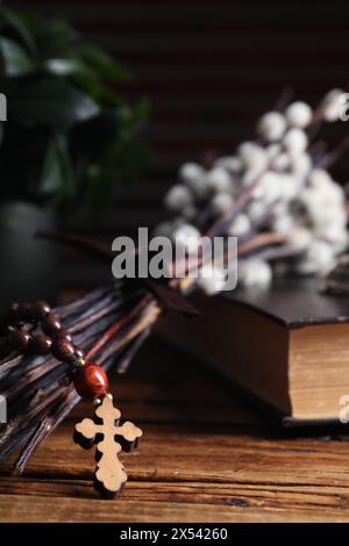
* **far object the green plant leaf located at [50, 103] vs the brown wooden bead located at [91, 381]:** The green plant leaf
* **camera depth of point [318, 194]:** 28.7 inches
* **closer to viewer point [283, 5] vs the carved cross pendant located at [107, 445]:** The carved cross pendant located at [107, 445]
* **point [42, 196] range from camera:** 27.8 inches
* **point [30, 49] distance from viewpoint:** 27.5 inches
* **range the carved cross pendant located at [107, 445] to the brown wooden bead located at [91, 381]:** 1.1 inches
